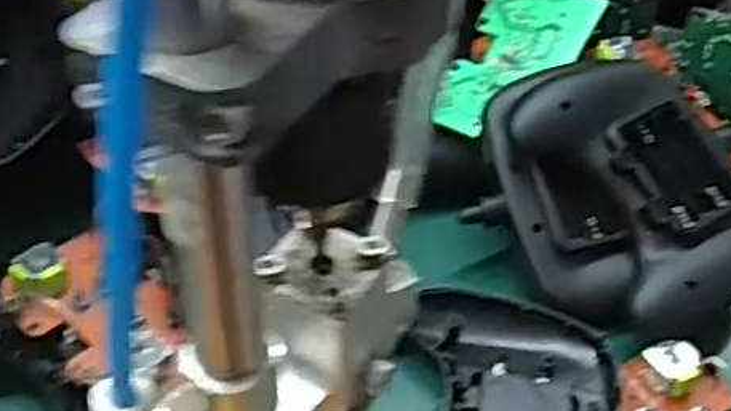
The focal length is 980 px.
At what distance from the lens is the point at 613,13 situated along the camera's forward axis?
0.529 metres

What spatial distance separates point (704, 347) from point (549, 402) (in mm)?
77

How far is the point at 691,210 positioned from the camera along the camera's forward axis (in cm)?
42.8

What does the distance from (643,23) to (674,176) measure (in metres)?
0.120

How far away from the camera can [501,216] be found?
442mm

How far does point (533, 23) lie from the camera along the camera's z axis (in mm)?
495

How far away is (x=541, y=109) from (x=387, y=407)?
143 mm

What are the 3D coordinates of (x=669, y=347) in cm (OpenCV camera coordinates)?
(12.4, 5.8, 40.8)

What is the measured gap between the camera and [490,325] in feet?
1.380

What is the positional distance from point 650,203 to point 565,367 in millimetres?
80

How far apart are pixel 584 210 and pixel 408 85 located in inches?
10.08

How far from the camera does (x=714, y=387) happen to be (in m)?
0.411

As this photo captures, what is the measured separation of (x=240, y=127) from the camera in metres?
0.116

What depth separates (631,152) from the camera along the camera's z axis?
427 millimetres

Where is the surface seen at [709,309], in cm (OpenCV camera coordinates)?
(14.4, 4.3, 41.9)

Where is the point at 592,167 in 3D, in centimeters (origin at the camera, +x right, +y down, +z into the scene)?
(10.0, -1.7, 43.5)

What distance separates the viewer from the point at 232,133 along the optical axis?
4.56 inches

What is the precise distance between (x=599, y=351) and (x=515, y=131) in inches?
3.89
